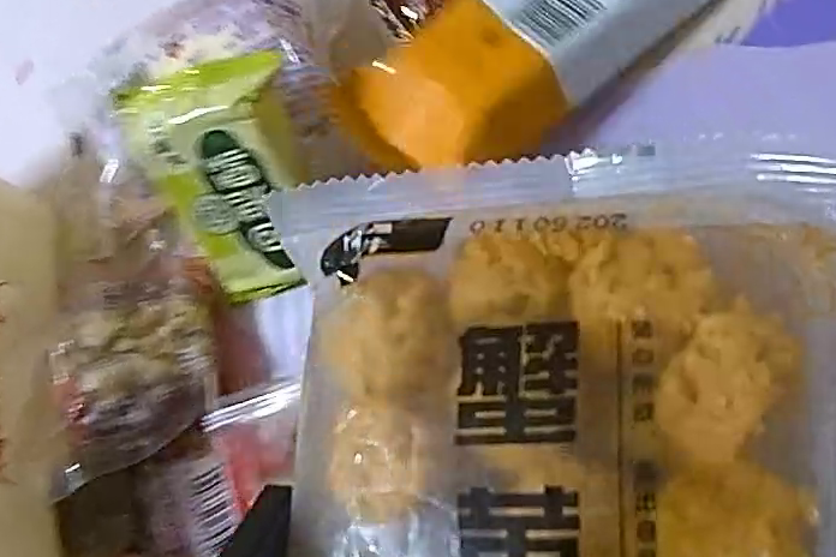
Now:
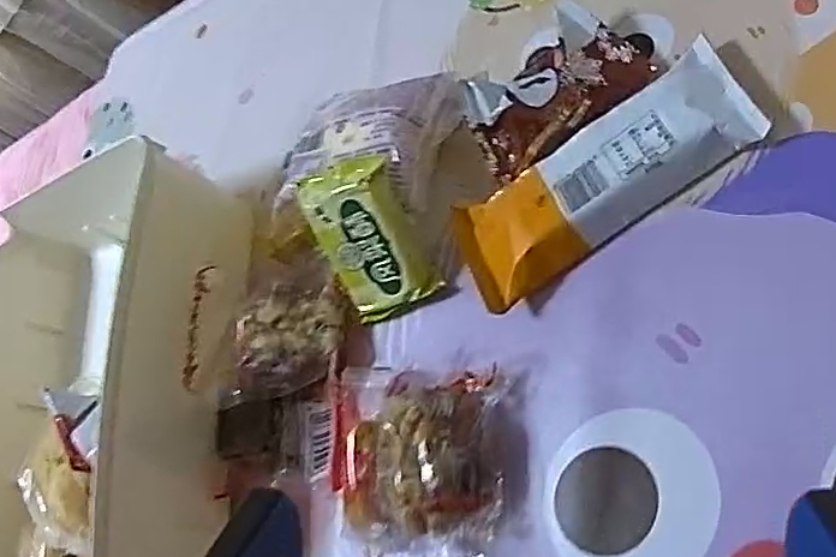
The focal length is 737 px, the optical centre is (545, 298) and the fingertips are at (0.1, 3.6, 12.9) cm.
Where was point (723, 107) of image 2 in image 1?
out of view
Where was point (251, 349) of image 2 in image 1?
[82, 395]
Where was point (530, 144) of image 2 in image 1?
out of view
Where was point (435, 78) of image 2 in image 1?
out of view
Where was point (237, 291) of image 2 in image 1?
[44, 312]
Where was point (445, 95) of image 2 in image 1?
out of view
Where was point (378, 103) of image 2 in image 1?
[222, 2]
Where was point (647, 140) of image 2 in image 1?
out of view
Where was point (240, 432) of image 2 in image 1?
[91, 530]
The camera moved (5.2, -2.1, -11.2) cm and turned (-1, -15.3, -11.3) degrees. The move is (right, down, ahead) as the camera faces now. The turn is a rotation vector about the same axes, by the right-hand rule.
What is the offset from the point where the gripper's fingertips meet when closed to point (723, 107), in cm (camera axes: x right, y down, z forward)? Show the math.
In image 1: out of view, so can't triangulate
Depth by eye ≈ 26.3 cm
Right of the camera ≈ 6.7 cm
Down from the camera ≈ -7.1 cm
From the fingertips = (right, down, depth) - fingertips = (6.7, -7.1, 26.3) - (0.1, 3.6, 12.9) = (6.6, -10.7, 13.4) cm
Would the fingertips close on that exact spot? no
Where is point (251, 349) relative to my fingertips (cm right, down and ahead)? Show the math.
In image 1: (82, 395)
Lens distortion: too large to triangulate
Depth by eye ≈ 31.1 cm
Right of the camera ≈ -13.2 cm
Down from the camera ≈ 2.3 cm
From the fingertips = (right, down, depth) - fingertips = (-13.2, 2.3, 31.1) - (0.1, 3.6, 12.9) = (-13.3, -1.3, 18.2) cm
Would the fingertips close on that exact spot? no
